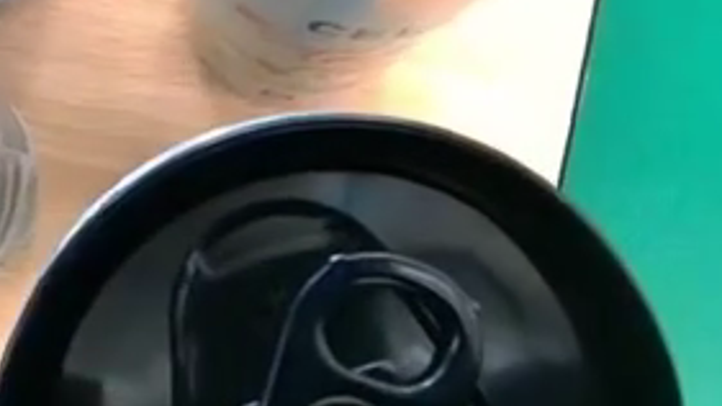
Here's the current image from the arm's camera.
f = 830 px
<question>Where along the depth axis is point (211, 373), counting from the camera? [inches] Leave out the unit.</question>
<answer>3</answer>
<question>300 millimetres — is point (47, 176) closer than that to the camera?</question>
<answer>Yes</answer>
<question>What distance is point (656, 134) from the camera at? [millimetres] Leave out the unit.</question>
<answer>289</answer>
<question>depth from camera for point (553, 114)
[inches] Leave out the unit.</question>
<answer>9</answer>
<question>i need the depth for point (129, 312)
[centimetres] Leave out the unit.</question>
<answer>8</answer>
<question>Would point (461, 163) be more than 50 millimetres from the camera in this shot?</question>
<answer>Yes</answer>
